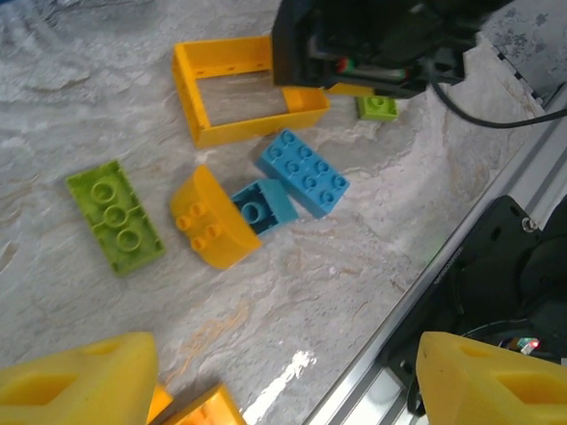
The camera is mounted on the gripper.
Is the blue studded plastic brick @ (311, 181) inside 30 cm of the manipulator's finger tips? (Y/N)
Y
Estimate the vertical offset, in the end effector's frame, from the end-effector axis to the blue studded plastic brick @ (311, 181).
2.5 cm down
